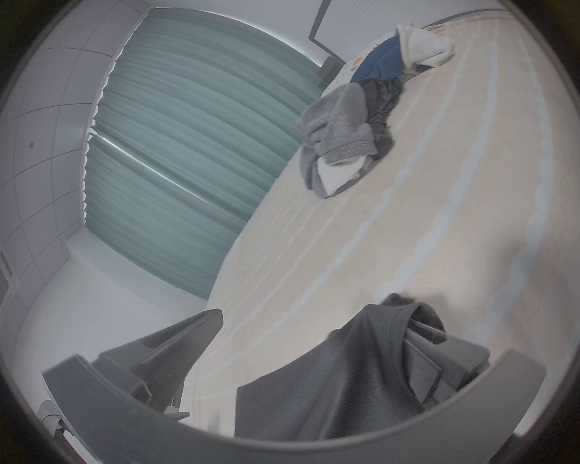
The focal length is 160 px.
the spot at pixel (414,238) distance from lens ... 11.9 cm
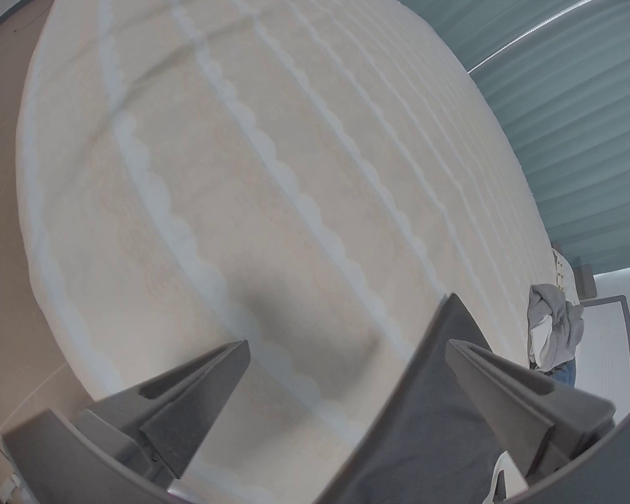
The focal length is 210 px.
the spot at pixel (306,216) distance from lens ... 14.3 cm
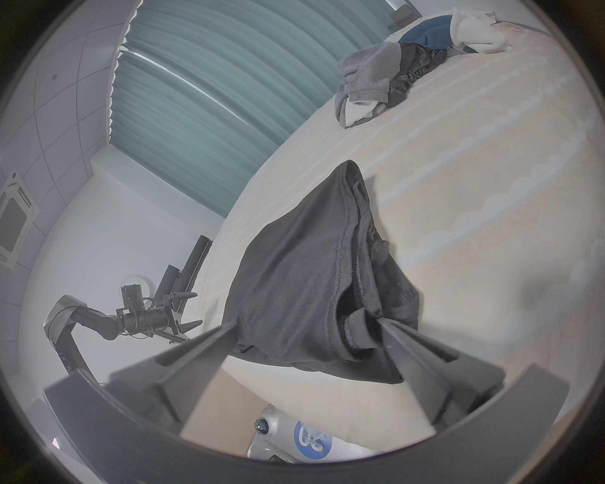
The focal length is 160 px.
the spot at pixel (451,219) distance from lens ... 9.7 cm
